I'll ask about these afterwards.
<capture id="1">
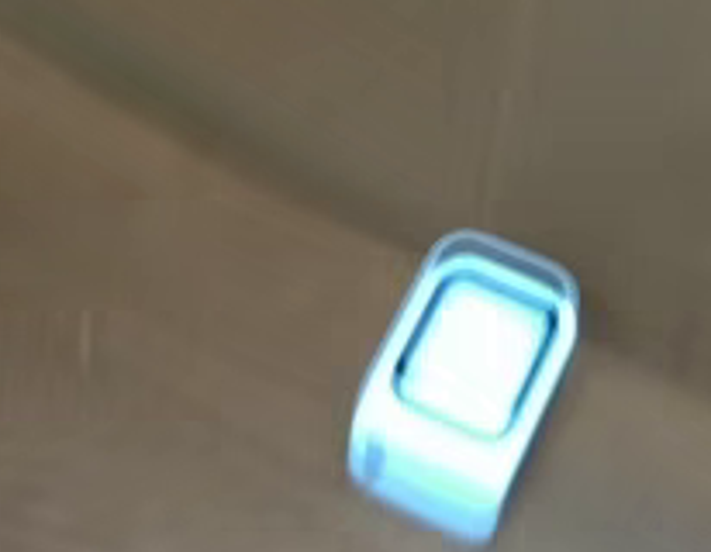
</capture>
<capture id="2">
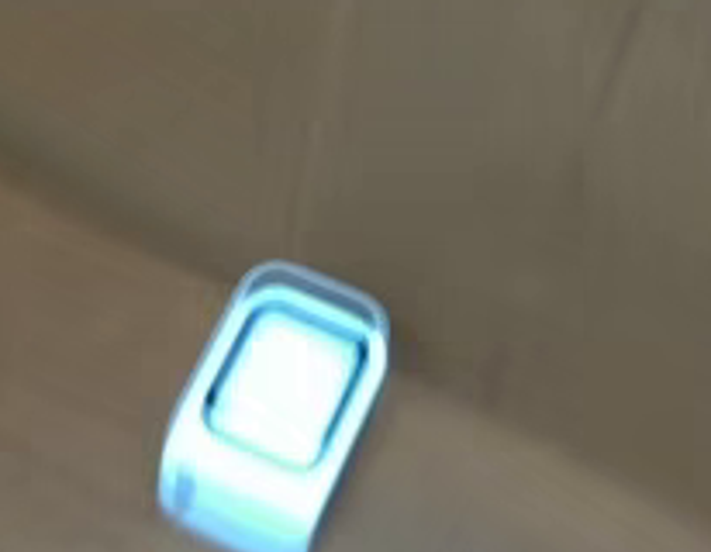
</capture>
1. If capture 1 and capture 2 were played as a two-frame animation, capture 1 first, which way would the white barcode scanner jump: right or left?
left
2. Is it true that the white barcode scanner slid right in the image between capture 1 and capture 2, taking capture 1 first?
no
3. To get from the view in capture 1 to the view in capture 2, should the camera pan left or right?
right
